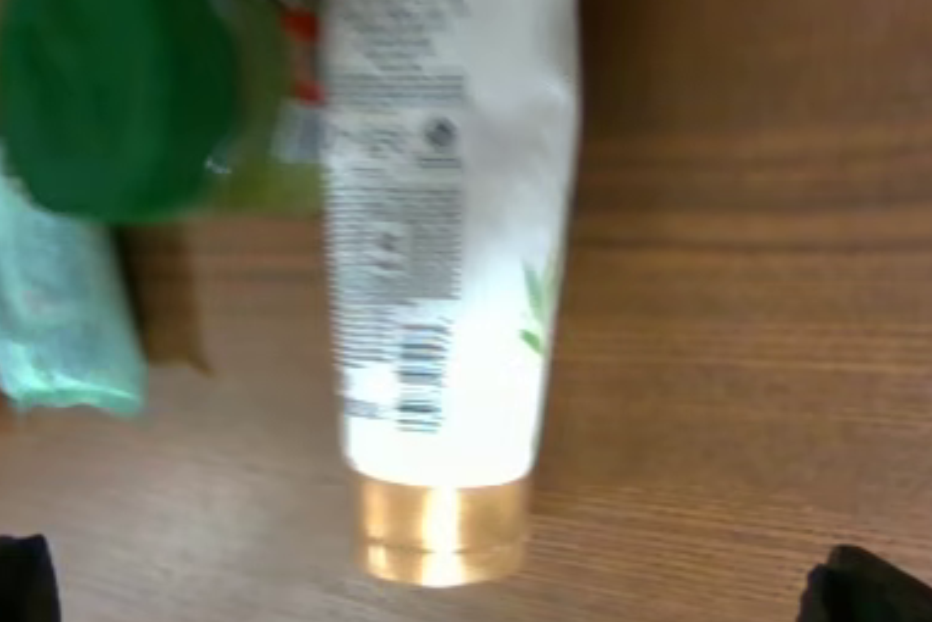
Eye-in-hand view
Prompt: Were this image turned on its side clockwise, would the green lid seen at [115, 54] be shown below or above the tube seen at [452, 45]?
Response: above

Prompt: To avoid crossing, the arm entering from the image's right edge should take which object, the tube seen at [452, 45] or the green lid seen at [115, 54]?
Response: the tube

